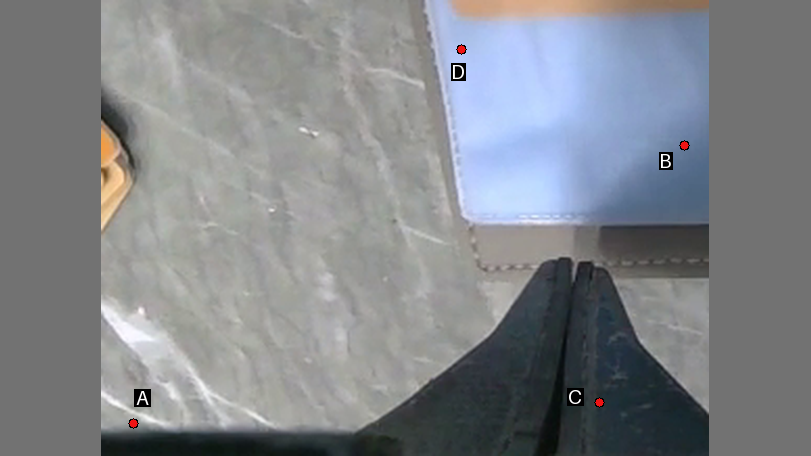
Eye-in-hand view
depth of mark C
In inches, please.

3.4 in

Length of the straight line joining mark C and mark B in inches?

2.4 in

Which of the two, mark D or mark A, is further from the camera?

mark A

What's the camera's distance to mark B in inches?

5.3 in

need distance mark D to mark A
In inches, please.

6.4 in

